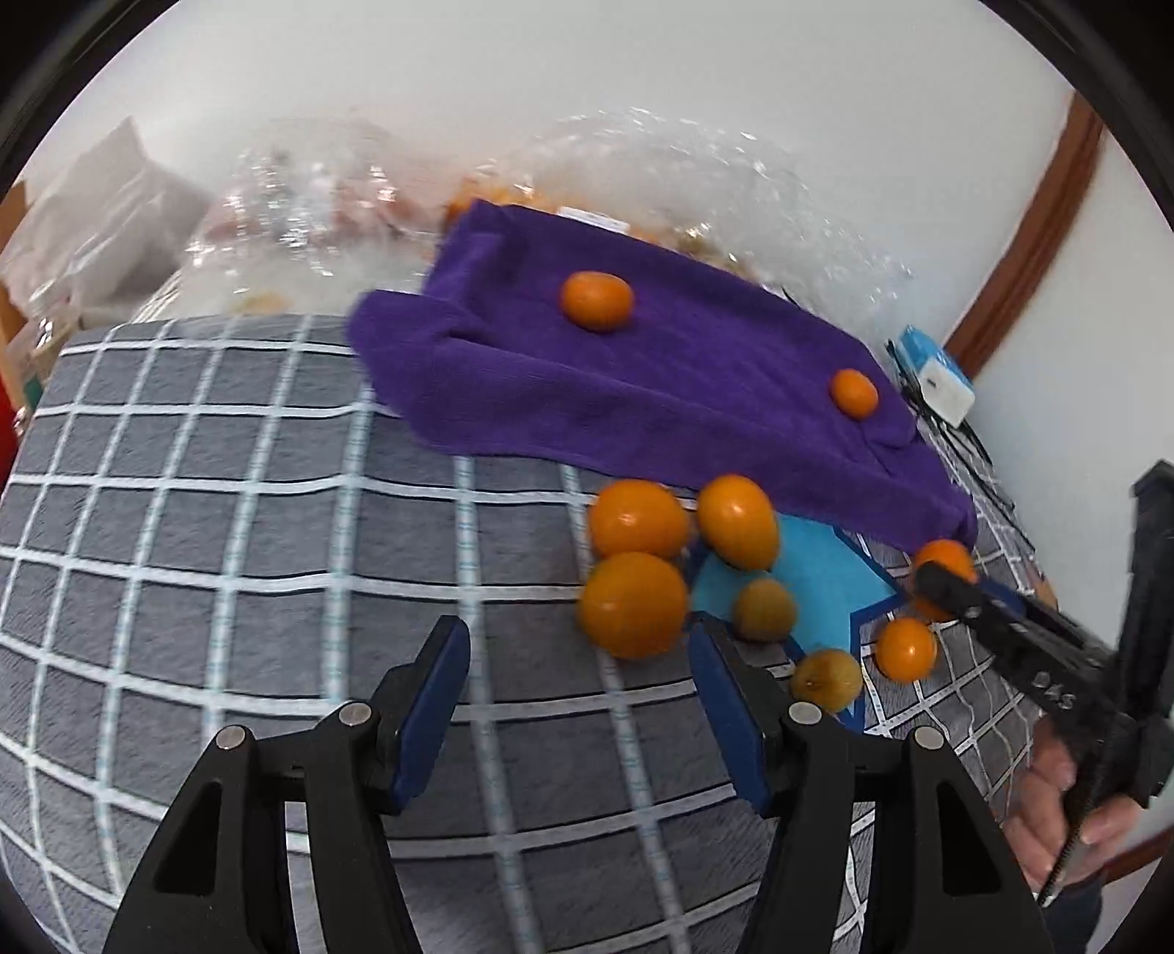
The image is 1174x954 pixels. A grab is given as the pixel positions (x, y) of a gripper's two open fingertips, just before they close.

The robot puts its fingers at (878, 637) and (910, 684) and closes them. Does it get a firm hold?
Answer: No

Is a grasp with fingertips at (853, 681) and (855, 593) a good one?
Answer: No

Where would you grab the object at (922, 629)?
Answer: [[865, 608], [923, 705]]

